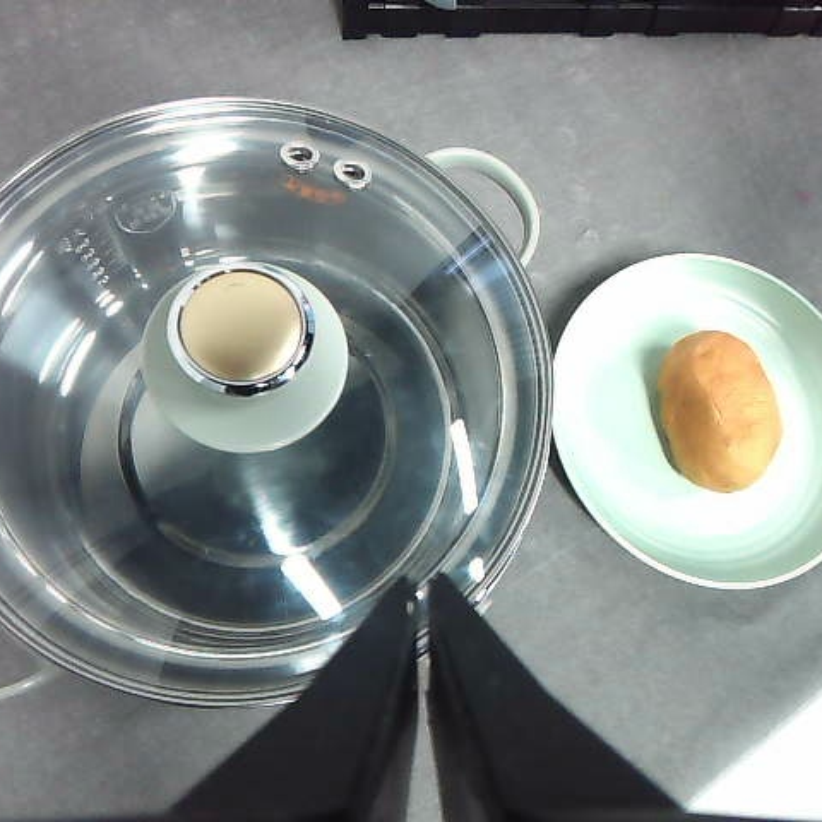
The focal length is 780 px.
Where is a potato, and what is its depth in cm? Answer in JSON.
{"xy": [716, 398], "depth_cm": 43.9}
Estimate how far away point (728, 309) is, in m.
0.51
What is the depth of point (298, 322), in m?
0.25
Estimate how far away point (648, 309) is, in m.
0.50
